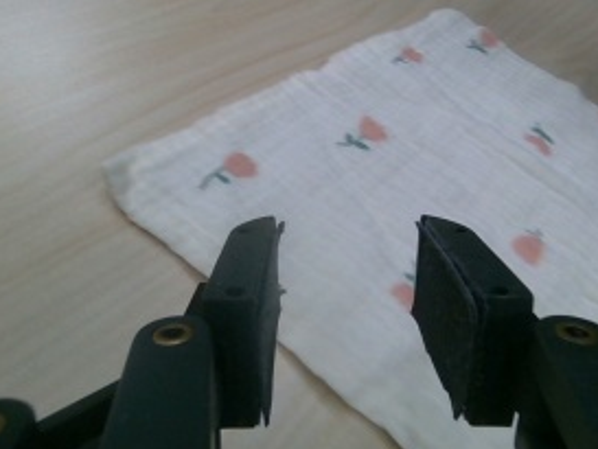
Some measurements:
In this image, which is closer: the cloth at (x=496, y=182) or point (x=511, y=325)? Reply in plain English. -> Closer: point (x=511, y=325)
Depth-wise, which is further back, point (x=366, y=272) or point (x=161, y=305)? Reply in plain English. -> Point (x=366, y=272) is the more distant one.
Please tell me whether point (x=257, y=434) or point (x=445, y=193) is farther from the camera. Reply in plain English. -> It would be point (x=445, y=193).
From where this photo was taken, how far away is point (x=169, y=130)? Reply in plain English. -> Depth: 225mm.
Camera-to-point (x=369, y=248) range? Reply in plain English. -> It's about 208mm away.
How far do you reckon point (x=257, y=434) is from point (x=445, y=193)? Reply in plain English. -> They're about 146mm apart.
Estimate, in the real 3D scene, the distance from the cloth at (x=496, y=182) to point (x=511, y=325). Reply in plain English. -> Straight line: 195mm.
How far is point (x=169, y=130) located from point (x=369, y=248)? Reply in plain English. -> About 108mm.
